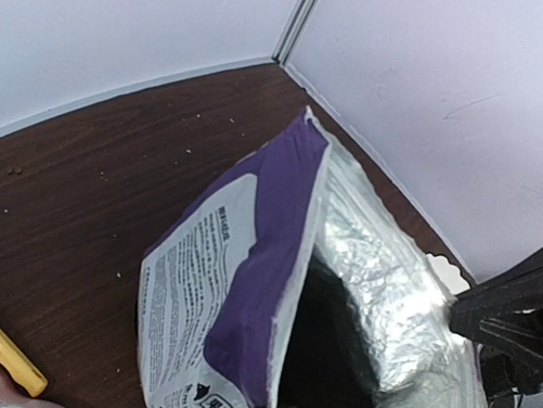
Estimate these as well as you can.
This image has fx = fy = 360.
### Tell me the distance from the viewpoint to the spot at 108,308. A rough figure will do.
Around 37 cm

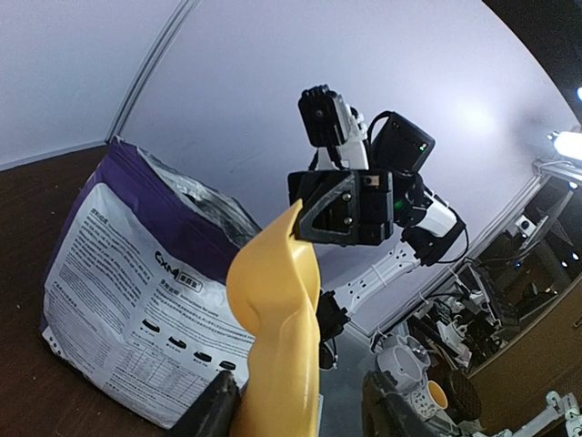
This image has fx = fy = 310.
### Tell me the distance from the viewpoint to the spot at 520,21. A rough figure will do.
Around 142 cm

